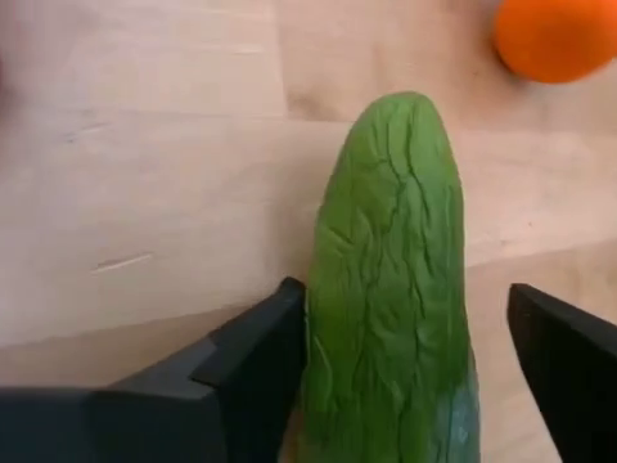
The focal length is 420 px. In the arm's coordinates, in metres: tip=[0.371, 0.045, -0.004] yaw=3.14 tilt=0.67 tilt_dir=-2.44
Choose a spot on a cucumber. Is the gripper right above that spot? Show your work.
Cucumber: pixel (391, 283)
Spot straight below the gripper: (406, 307)
Gap right in the image ≈ -0.019 m
Gap up in the image ≈ 0.008 m
Image right, in the arm's axes = (cos(yaw), sin(yaw)) = (cos(3.14), sin(3.14)) = (-1.000, 0.002)
Image up, in the arm's axes = (-sin(yaw), cos(yaw)) = (-0.002, -1.000)
Move = gap right * image right + gap up * image up = -0.019 * (-1.000, 0.002) + 0.008 * (-0.002, -1.000) = (0.019, -0.008) m
Goal = tip + move = (0.371, 0.045) + (0.019, -0.008) = (0.390, 0.037) m
Distance to move = sqrt(0.019^2 + (-0.008)^2) = 0.021 m
Lined up (within 0.02 m)? 0.021 >= 0.02, so no
